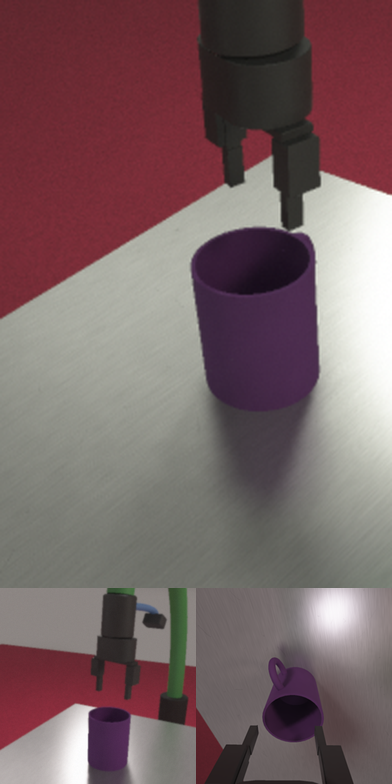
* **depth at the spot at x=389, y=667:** 26.4 cm.
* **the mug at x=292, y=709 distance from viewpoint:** 28.7 cm.
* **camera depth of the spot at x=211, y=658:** 27.0 cm.
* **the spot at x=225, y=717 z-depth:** 32.7 cm.
